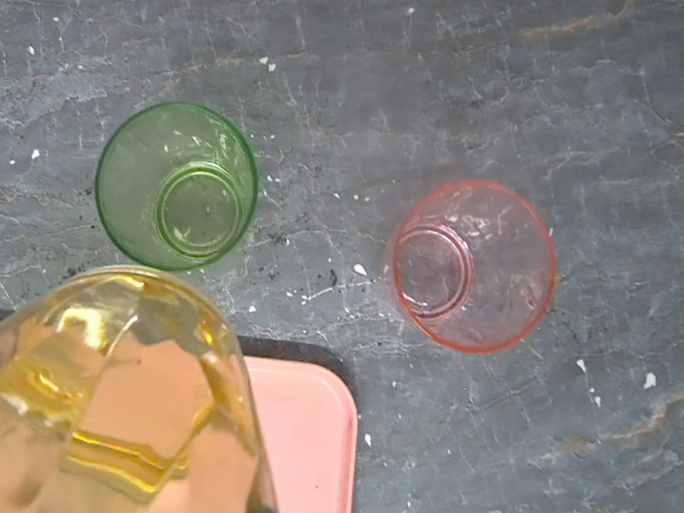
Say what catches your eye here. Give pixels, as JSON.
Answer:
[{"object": "pink glass", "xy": [472, 265]}, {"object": "orange glass", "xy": [20, 462]}, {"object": "green glass", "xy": [175, 186]}]

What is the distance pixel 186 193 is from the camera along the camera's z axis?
35.1 centimetres

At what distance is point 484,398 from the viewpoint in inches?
14.55

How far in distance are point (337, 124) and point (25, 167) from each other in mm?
216

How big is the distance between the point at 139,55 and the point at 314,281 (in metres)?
0.193

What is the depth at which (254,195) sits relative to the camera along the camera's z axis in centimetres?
26.6

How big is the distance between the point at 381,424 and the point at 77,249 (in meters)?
0.232

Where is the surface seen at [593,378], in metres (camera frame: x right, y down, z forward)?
(0.167, 0.077, 0.381)

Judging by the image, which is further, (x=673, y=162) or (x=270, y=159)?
(x=673, y=162)

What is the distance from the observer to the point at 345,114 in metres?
0.369

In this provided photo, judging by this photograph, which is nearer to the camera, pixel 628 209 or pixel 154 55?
pixel 154 55

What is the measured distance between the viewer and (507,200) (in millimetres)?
379

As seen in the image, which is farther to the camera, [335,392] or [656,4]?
[656,4]

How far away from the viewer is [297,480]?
0.345 metres

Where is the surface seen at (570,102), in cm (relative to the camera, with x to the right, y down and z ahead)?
(15.8, -10.3, 39.2)

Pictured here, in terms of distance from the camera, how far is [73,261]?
0.338 m

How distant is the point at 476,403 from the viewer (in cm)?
36.9

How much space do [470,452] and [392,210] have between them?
160mm
